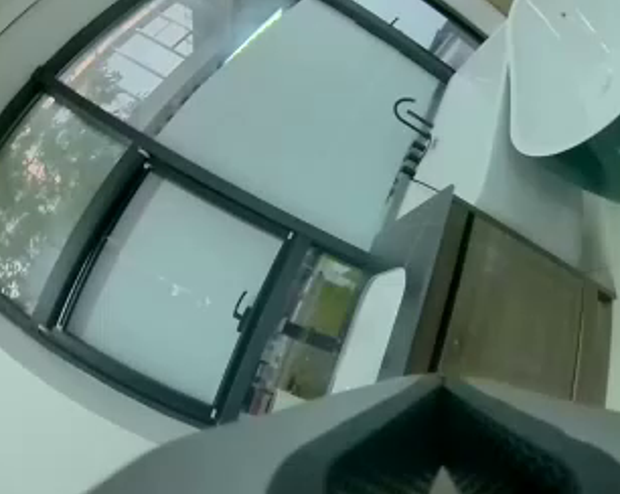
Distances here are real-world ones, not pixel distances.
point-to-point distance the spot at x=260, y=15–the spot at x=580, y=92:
7.7 feet.
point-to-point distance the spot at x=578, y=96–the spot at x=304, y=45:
6.4 feet.
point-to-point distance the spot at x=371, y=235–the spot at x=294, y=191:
1.8 feet.
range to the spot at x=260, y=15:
7.1 feet.
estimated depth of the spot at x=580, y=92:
3.4 feet.
